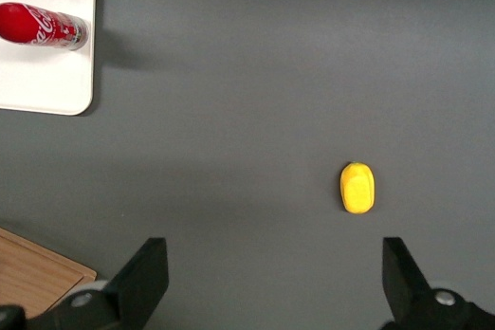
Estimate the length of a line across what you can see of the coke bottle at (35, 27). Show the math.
True size ≈ 4.7 cm
Endpoints: (34, 44), (38, 7)
Size in pixels = √((38 - 34)² + (44 - 7)²) = 37 px
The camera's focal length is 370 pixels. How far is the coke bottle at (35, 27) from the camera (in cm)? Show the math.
Depth = focal length · true size / size in pixels = 370 · 4.7 / 37 = 47.0 cm
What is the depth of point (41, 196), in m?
0.59
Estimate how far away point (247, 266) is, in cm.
60.2
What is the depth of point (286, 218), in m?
0.59
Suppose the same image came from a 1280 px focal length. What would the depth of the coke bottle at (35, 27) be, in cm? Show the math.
Depth = focal length · true size / size in pixels = 1280 · 4.7 / 37 = 162.6 cm
